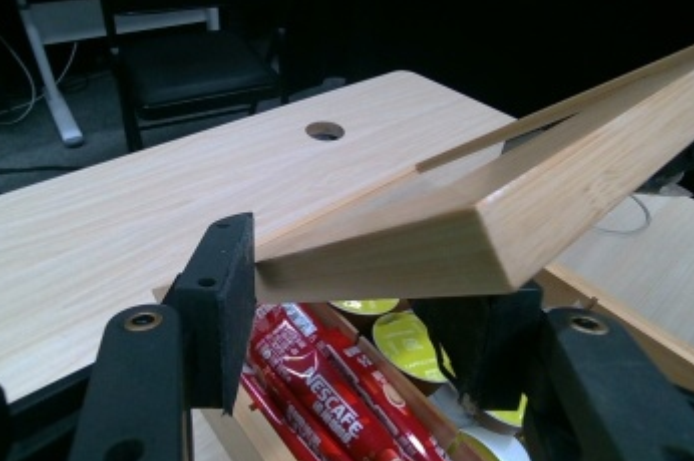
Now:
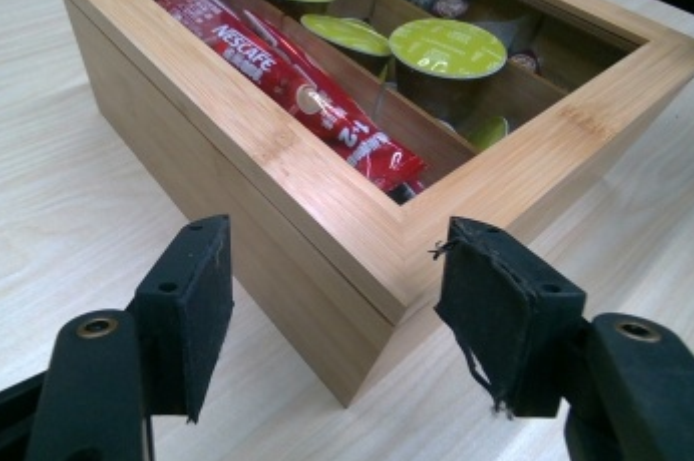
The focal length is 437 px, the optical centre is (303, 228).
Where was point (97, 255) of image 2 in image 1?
out of view
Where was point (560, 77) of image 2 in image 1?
hidden
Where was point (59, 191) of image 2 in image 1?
out of view
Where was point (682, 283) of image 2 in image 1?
out of view
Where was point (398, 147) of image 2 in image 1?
out of view
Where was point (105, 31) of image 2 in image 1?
hidden
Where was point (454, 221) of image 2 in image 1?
out of view
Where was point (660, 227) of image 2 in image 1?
out of view
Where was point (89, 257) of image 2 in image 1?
out of view
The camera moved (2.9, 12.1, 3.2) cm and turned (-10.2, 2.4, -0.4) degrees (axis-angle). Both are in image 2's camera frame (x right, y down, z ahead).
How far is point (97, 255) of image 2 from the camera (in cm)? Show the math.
In image 1: out of view, so can't triangulate
Estimated depth ≈ 20.8 cm
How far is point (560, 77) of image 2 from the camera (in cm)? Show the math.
In image 1: hidden, so can't triangulate
Estimated depth ≈ 25.4 cm
